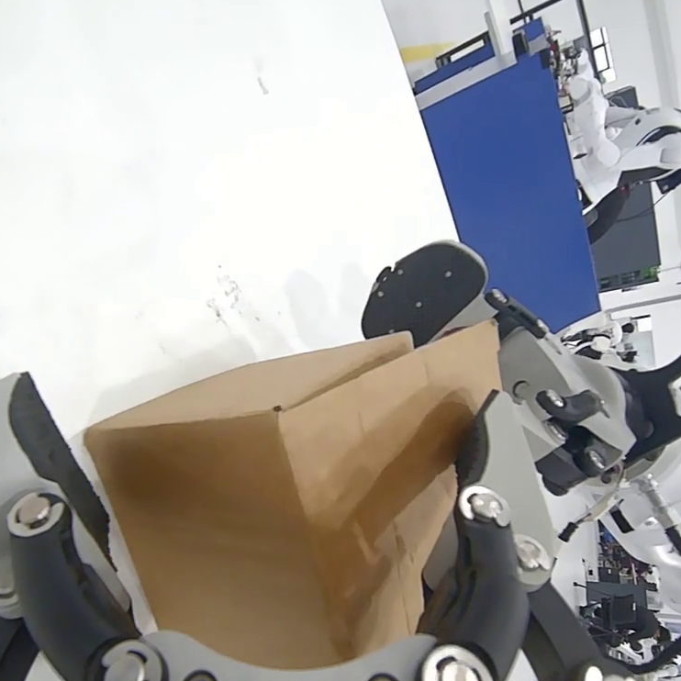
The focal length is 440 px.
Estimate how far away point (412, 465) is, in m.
0.117
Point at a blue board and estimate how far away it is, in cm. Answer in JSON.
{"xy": [496, 136], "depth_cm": 86.5}
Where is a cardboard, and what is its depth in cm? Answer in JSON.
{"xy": [284, 499], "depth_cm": 9.2}
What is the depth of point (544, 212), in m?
0.921
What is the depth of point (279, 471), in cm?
9.1
